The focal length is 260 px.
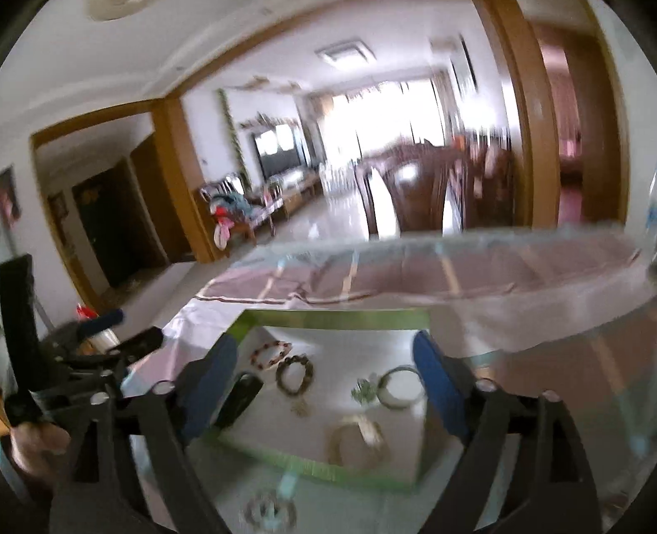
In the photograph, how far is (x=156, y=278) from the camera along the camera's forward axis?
3.25m

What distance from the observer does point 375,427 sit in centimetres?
24.0

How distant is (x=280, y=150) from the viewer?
4.48 metres

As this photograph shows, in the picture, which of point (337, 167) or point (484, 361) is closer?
point (484, 361)

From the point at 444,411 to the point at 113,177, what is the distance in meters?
5.14

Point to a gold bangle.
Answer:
(358,443)

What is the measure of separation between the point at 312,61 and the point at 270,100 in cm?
130.5

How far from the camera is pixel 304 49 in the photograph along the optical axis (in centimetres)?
262.2

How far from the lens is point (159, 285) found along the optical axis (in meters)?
2.96

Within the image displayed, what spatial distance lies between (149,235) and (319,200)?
10.095ft

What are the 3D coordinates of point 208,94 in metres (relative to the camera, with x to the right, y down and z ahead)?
(-1.780, -2.571, 2.886)

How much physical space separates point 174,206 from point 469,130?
4654 millimetres

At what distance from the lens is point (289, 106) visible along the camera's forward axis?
4.71 m

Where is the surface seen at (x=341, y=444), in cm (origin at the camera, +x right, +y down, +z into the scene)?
(1.4, 19.4, 23.2)

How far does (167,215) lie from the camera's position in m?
3.23

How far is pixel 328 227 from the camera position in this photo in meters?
3.22

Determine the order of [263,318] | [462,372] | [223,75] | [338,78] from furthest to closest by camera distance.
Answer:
[338,78] → [223,75] → [263,318] → [462,372]

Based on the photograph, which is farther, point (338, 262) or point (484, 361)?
point (338, 262)
